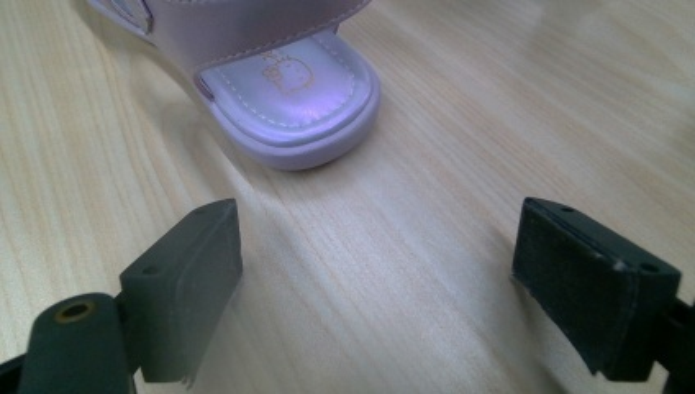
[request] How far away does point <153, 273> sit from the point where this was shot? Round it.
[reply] about 6 centimeters
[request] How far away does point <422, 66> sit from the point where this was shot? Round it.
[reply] about 14 centimeters
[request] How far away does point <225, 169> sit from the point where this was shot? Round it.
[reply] about 12 centimeters
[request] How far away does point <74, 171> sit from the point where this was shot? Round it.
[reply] about 12 centimeters
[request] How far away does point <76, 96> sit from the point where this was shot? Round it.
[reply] about 14 centimeters
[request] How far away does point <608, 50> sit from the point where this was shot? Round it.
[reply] about 15 centimeters
